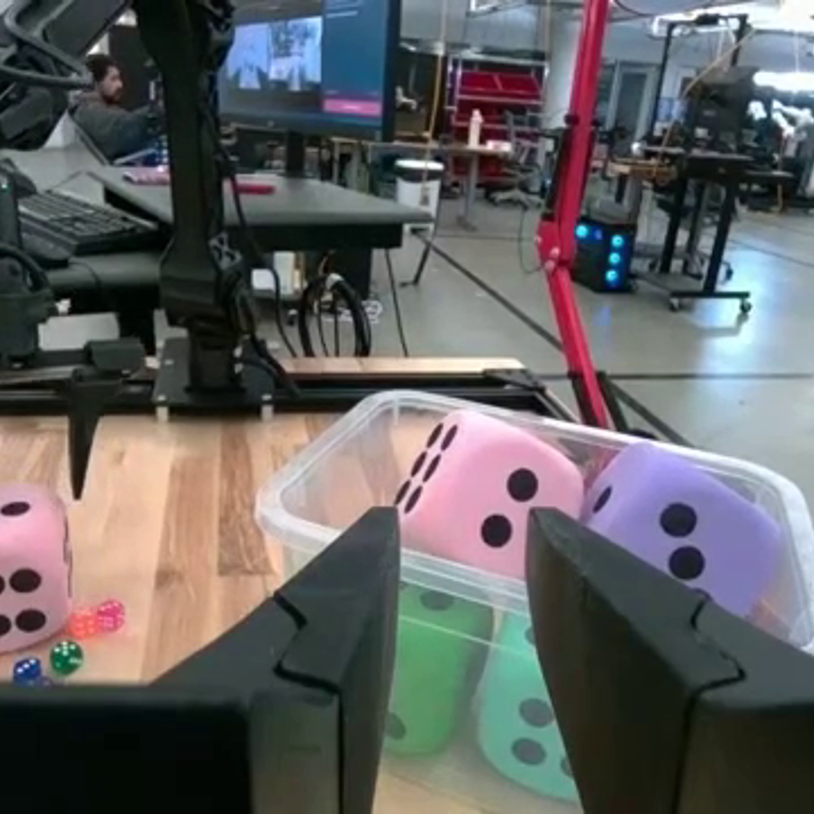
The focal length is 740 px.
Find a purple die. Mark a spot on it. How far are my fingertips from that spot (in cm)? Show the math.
Where the fingertips would meet: pixel (465, 536), depth: about 10.9 cm
Purple die: pixel (677, 518), depth: about 35.4 cm
Ahead = object depth - fingertip depth = 35.4 - 10.9 = 24.5 cm
Right of the fingertips: about 12.6 cm
Down from the fingertips: about 3.3 cm
Straight-line distance = sqrt(ahead^2 + right^2 + down^2) = sqrt(24.5^2 + 12.6^2 + 3.3^2) = 27.7 cm
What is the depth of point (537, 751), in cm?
34.7
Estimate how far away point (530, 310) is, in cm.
415.9
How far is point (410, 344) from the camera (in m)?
3.450
